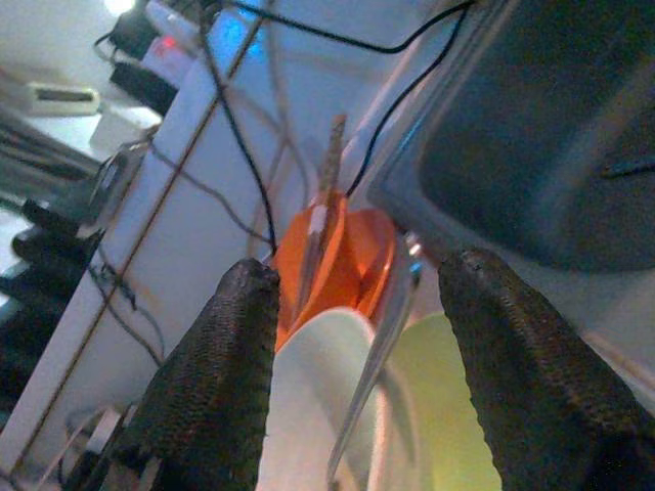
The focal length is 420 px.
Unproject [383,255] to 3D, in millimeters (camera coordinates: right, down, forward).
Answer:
(44, 4, 349)

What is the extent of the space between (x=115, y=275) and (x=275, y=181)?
226 millimetres

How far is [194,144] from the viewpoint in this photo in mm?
464

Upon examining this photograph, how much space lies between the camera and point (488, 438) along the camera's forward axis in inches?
3.10

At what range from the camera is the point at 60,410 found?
1.898 feet

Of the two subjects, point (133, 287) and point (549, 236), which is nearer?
point (549, 236)

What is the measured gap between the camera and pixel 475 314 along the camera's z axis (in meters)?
0.084

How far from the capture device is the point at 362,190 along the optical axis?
1.560 ft

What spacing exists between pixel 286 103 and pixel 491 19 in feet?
0.750

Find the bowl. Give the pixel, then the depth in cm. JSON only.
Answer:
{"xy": [306, 410], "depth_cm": 23.3}

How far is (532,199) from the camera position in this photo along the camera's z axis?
16.49 inches

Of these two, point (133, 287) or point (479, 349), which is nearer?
point (479, 349)

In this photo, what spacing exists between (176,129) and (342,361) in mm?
359

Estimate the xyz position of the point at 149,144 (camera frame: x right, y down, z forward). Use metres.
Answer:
(-0.204, -0.121, 0.462)

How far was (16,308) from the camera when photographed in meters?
0.578

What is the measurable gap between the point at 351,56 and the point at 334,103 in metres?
0.055

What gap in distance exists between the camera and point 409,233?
13.48 inches

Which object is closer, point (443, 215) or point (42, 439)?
point (443, 215)

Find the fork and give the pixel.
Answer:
[384, 326]
